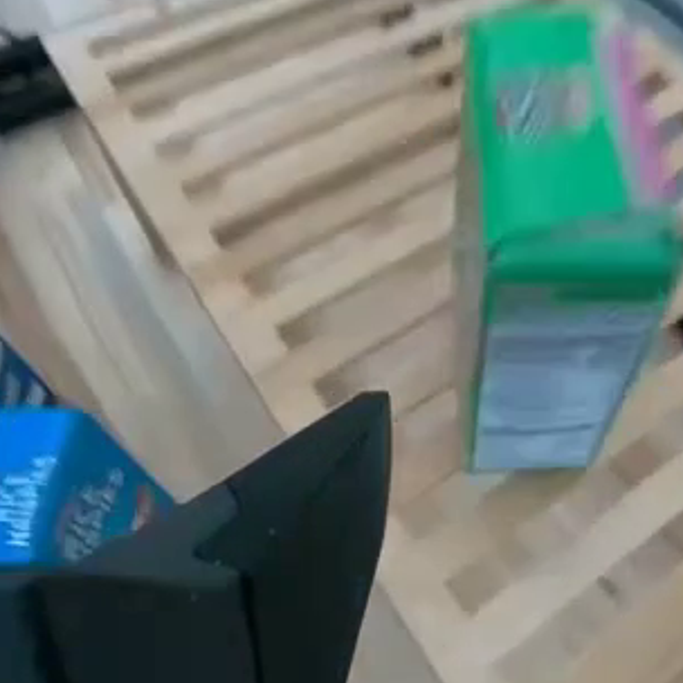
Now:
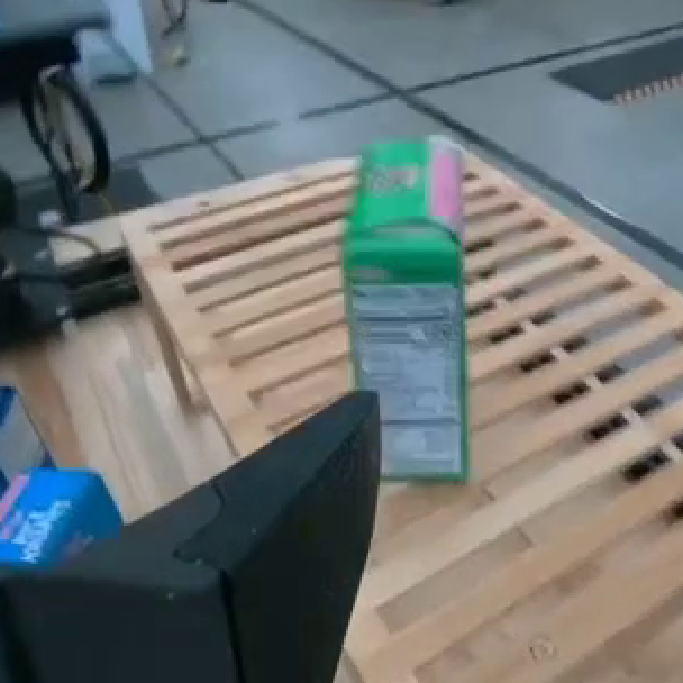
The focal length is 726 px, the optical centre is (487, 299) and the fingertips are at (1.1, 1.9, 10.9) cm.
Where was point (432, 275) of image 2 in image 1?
[628, 294]
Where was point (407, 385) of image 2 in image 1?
[549, 400]
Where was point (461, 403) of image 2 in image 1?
[612, 408]
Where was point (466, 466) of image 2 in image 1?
[594, 456]
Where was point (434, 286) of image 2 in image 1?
[629, 307]
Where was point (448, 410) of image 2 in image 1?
[596, 416]
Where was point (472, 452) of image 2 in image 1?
[605, 442]
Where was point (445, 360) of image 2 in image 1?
[613, 375]
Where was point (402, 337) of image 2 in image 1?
[559, 358]
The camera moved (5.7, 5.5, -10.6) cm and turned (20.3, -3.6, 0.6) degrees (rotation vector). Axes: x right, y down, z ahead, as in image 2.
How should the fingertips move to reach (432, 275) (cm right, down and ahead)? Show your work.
Match in image 1: (628, 294)
Lens distortion: small
Without the rotation = (628, 294) rotated by (-20.3, 3.6, -0.6) degrees = (688, 562)
Shift in y = 562 - 275 = 287 px
Pixels from centre = 562 - 299 = 263 px
Depth = (focal length * move down - pixels from centre * move ahead) / shift = (726 * 5.5 - 263 * (-10.6)) / 287 = (3993 - (-2787.8)) / 287 = 6780.8 / 287 = 23.6 cm
Right of the camera = (x - centre x) * depth / focal length = (432 - 487) * 23.6 / 726 = -1.8 cm
Down from the camera = (y - centre y) * depth / focal length = (275 - 299) * 23.6 / 726 = -0.8 cm
From the fingertips = (right, down, depth) - fingertips = (-1.8, -0.8, 23.6) - (1.1, 1.9, 10.9) = (-2.9, -2.7, 12.7) cm
Would the fingertips close on that exact spot? no
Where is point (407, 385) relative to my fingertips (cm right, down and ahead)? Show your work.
Match in image 1: (549, 400)
Lens distortion: small
Without the rotation = (549, 400) rotated by (-20.3, 3.6, -0.6) degrees = (609, 690)
Shift in y = 690 - 385 = 305 px
Pixels from centre = 690 - 299 = 391 px
Depth = (focal length * move down - pixels from centre * move ahead) / shift = (726 * 5.5 - 391 * (-10.6)) / 305 = (3993 - (-4144.6)) / 305 = 8137.6 / 305 = 26.7 cm
Right of the camera = (x - centre x) * depth / focal length = (407 - 487) * 26.7 / 726 = -2.9 cm
Down from the camera = (y - centre y) * depth / focal length = (385 - 299) * 26.7 / 726 = 3.2 cm
From the fingertips = (right, down, depth) - fingertips = (-2.9, 3.2, 26.7) - (1.1, 1.9, 10.9) = (-4.0, 1.3, 15.8) cm
Would the fingertips close on that exact spot? no
